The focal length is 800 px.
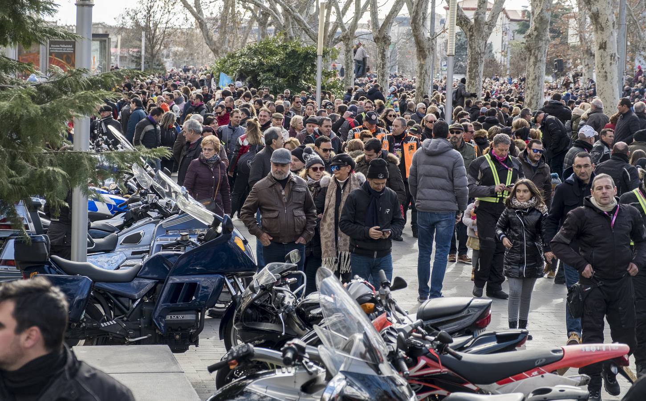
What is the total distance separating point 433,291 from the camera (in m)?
8.67

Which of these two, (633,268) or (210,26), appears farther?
(210,26)

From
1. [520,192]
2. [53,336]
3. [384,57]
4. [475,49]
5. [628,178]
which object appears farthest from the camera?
[384,57]

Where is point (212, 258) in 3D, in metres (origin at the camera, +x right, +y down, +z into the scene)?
(-0.87, 0.46, 6.27)

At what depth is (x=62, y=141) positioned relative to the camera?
501 cm

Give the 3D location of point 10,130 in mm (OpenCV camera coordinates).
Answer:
(-1793, -402, 4559)

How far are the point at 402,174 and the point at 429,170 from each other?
11.6 feet

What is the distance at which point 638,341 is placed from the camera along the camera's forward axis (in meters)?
6.59

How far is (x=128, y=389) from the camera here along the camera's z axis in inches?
111

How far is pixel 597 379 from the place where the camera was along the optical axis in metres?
6.04

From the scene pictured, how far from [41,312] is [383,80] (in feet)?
102

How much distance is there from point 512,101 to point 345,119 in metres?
12.8

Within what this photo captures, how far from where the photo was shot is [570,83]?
131 ft

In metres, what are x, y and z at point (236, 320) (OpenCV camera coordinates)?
(-0.65, 0.89, 5.95)

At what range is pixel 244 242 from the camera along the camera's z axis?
21.9ft

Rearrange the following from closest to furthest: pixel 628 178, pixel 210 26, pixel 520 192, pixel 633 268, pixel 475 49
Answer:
1. pixel 633 268
2. pixel 520 192
3. pixel 628 178
4. pixel 475 49
5. pixel 210 26

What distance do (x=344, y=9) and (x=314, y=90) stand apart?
1493 centimetres

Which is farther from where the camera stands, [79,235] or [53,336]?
[79,235]

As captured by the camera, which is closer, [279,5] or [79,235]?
[79,235]

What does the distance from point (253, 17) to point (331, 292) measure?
50244mm

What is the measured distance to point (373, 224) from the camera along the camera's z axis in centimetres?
770

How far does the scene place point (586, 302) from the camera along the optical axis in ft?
20.7

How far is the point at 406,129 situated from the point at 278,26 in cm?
3126
